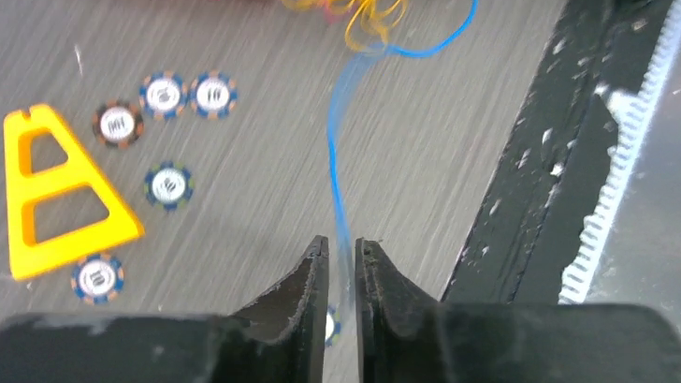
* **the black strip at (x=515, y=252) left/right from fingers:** Right: 15.3cm.
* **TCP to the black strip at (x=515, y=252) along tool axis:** 11.9cm.
